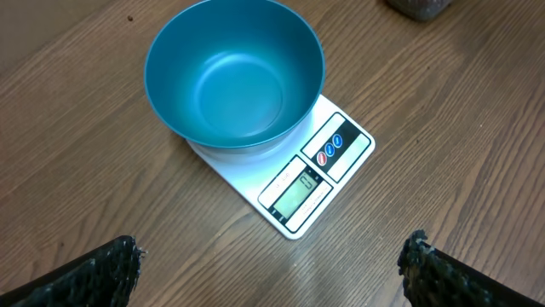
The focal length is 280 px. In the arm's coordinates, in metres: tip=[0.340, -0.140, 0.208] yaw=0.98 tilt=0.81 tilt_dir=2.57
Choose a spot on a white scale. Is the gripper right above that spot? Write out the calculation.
White scale: pixel (290, 173)
Spot straight below the gripper: (276, 256)
Gap right in the image ≈ 0.016 m
Gap up in the image ≈ 0.085 m
Image right, in the arm's axes = (cos(yaw), sin(yaw)) = (cos(0.98), sin(0.98)) = (0.557, 0.830)
Image up, in the arm's axes = (-sin(yaw), cos(yaw)) = (-0.830, 0.557)
Move = gap right * image right + gap up * image up = 0.016 * (0.557, 0.830) + 0.085 * (-0.830, 0.557) = (-0.062, 0.061) m
Goal = tip + move = (0.340, -0.140) + (-0.062, 0.061) = (0.278, -0.079) m
Distance to move = sqrt((-0.062)^2 + 0.061^2) = 0.087 m
Lined up (within 0.02 m)? 0.087 >= 0.02, so no
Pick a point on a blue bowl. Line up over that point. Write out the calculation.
Blue bowl: pixel (235, 68)
Spot straight below the gripper: (276, 256)
Gap right in the image ≈ -0.048 m
Gap up in the image ≈ 0.206 m
Image right, in the arm's axes = (cos(yaw), sin(yaw)) = (cos(0.98), sin(0.98)) = (0.557, 0.830)
Image up, in the arm's axes = (-sin(yaw), cos(yaw)) = (-0.830, 0.557)
Move = gap right * image right + gap up * image up = -0.048 * (0.557, 0.830) + 0.206 * (-0.830, 0.557) = (-0.198, 0.075) m
Goal = tip + move = (0.340, -0.140) + (-0.198, 0.075) = (0.142, -0.065) m
Distance to move = sqrt((-0.198)^2 + 0.075^2) = 0.212 m
Lined up to begin with (within 0.02 m)? 0.212 >= 0.02, so no
